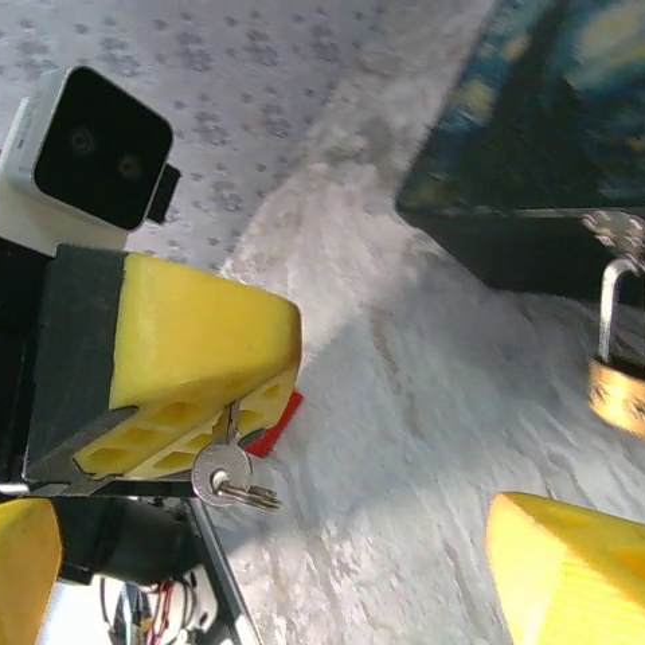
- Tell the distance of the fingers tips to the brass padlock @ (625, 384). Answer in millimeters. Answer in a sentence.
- Right now, the brass padlock @ (625, 384) is 184 millimetres from the gripper tips.
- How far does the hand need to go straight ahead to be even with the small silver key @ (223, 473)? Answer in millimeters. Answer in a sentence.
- Counting only the direction the gripper points, the small silver key @ (223, 473) is ahead of the jaw tips by 22 millimetres.
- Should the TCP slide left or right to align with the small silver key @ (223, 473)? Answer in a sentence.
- Measured against the claw, the small silver key @ (223, 473) lies left.
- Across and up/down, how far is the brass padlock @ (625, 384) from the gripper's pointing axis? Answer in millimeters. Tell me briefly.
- You'd move 143 millimetres right and 40 millimetres down.
